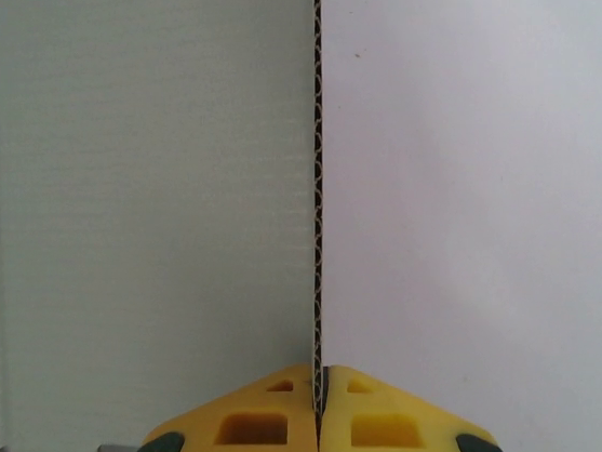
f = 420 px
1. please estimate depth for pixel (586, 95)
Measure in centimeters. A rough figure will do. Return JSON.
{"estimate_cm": 23}
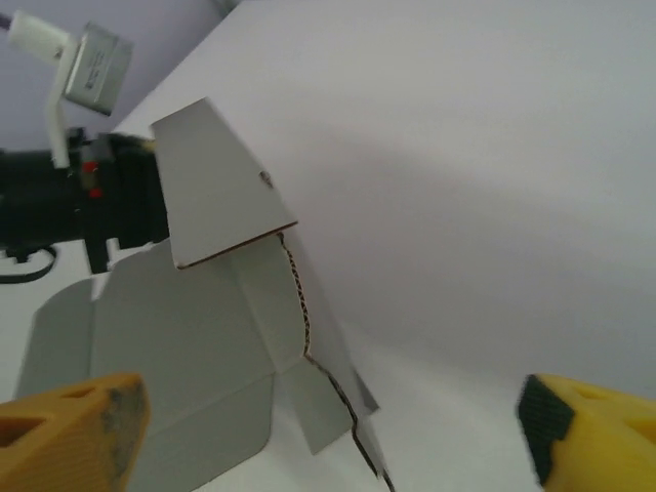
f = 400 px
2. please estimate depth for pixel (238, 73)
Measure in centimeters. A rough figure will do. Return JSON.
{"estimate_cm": 60}
